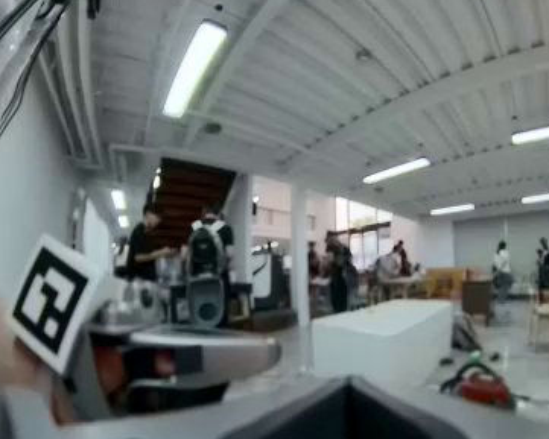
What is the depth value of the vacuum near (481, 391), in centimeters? Its depth is about 50.5 centimeters.
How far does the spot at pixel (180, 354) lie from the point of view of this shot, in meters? That's 0.133 meters.
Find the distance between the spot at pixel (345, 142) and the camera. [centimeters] The spot at pixel (345, 142) sits about 303.2 centimeters away.
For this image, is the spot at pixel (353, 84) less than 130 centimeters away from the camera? nope
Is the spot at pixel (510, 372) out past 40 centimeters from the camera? yep
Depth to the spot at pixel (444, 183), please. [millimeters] That's 4153 millimeters.
